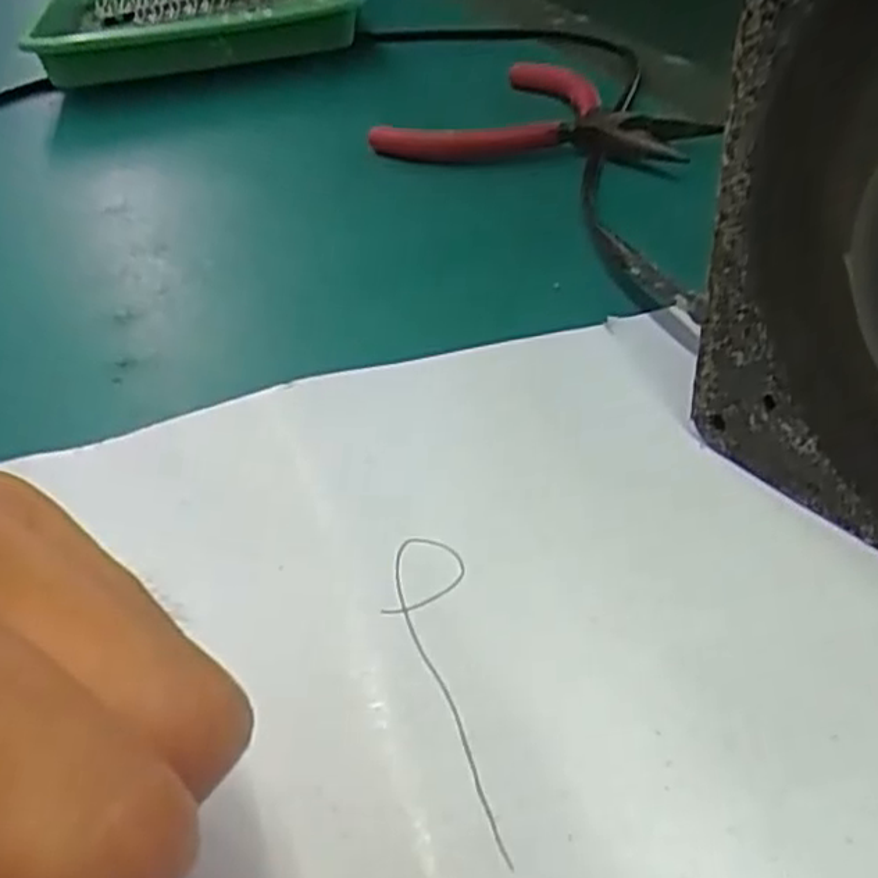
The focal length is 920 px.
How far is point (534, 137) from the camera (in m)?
0.335
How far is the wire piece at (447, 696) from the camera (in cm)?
15.9
